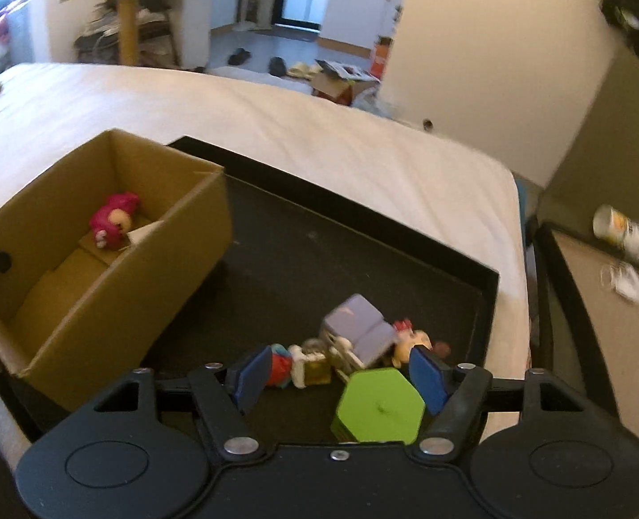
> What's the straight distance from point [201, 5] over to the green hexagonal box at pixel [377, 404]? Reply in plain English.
The estimated distance from the green hexagonal box at pixel [377, 404] to point [201, 5] is 77.1 inches.
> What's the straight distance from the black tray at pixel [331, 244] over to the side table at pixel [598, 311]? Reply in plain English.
The estimated distance from the side table at pixel [598, 311] to the black tray at pixel [331, 244] is 14.9 inches.
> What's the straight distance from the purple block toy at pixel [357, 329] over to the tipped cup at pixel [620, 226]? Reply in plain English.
The estimated distance from the tipped cup at pixel [620, 226] to the purple block toy at pixel [357, 329] is 21.2 inches.
